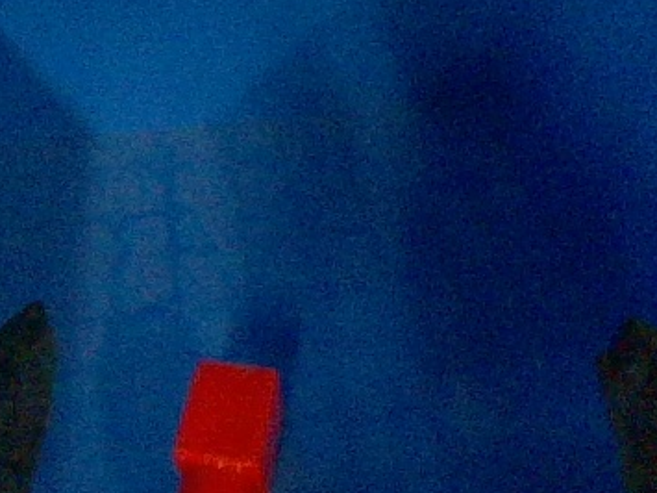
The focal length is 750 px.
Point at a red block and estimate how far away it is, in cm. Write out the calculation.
Position in the image: (223, 449)
Edge pixels: (175, 448), (273, 465)
Size in pixels = sqrt((273 - 175)^2 + (465 - 448)^2) = 99 px
True size ≈ 3.2 cm
Depth = focal length * true size / size in pixels = 750 * 3.2 / 99 = 24.2 cm
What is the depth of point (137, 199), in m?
0.39
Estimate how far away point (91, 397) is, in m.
0.31
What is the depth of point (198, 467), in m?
0.23
